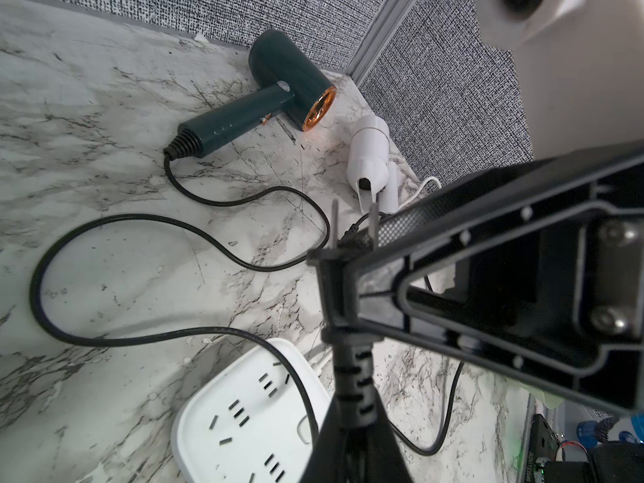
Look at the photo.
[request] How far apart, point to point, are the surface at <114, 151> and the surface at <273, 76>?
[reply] ~209 mm
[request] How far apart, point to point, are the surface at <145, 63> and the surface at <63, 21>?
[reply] ~63 mm
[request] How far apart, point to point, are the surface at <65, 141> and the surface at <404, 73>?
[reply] ~590 mm
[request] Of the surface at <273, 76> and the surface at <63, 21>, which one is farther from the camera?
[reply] the surface at <273, 76>
